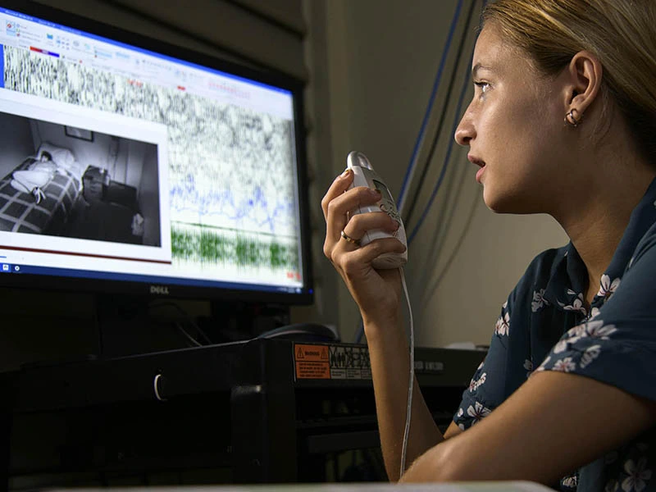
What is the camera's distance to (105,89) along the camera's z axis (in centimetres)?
124

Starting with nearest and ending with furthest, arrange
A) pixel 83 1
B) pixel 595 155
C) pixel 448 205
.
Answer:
1. pixel 595 155
2. pixel 83 1
3. pixel 448 205

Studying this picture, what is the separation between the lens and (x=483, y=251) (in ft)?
5.42

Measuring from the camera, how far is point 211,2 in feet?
5.57

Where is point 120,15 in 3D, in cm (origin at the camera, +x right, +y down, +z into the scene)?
(-41, -45, 151)

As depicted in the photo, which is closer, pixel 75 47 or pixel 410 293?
pixel 75 47

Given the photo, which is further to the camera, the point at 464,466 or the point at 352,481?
the point at 352,481

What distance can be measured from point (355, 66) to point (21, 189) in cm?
108

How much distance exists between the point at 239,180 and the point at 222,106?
0.14 m

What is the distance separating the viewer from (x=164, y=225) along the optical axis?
4.17ft

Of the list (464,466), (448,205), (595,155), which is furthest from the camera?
(448,205)

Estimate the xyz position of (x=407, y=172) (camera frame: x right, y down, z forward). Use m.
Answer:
(0.18, -0.17, 1.79)

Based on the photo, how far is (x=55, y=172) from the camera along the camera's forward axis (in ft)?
3.78

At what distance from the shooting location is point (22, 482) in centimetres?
122

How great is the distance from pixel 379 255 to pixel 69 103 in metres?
0.56

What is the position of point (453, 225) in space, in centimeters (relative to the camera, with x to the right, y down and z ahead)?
(28, -4, 171)

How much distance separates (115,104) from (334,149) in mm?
814

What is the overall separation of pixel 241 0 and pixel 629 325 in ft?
4.46

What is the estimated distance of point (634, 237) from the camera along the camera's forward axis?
31.4 inches

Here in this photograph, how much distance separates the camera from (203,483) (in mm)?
1463

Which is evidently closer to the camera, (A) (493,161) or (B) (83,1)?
(A) (493,161)

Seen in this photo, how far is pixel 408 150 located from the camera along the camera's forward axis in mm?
1829

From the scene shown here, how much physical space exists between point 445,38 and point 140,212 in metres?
0.89
